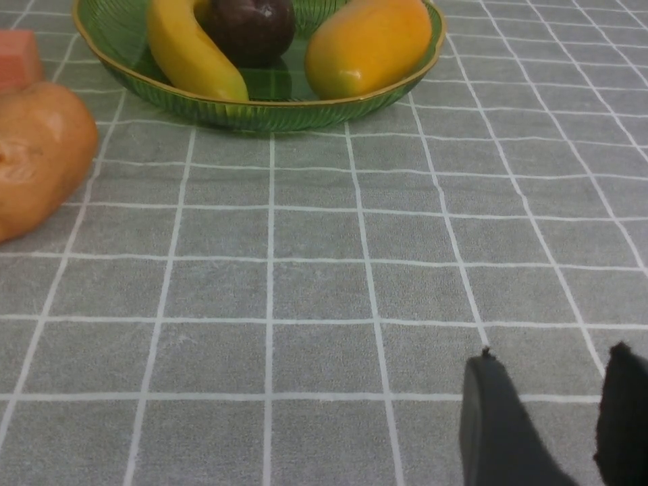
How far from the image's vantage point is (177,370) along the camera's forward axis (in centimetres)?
25.1

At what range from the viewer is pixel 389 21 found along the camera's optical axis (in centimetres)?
39.5

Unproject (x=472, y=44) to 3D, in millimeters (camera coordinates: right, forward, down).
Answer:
(119, 500, -159)

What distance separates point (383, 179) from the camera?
1.180 ft

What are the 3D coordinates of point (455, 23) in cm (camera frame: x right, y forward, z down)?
(11.2, 52.8, -18.6)

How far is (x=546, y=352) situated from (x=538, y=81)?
0.26 meters

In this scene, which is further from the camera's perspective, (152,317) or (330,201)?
(330,201)

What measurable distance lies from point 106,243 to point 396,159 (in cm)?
17.7

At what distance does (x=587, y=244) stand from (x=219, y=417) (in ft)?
0.71

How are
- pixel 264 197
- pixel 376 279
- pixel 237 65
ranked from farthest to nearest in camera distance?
pixel 237 65, pixel 264 197, pixel 376 279

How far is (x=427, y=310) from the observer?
0.949 feet

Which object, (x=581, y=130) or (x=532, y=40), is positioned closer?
(x=581, y=130)

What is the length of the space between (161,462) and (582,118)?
35.9cm

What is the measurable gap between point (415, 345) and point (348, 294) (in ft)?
0.13

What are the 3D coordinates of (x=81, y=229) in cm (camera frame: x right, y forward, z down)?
(-12.2, 30.5, -0.7)

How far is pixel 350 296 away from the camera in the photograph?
29.1 cm

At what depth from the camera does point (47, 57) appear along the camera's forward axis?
0.43m

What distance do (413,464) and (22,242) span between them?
0.684 feet

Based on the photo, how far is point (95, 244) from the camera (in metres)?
0.30

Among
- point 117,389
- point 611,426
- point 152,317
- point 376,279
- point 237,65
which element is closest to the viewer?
point 611,426

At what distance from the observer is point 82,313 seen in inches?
10.51

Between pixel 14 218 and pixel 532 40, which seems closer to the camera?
pixel 14 218

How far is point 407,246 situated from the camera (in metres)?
0.32
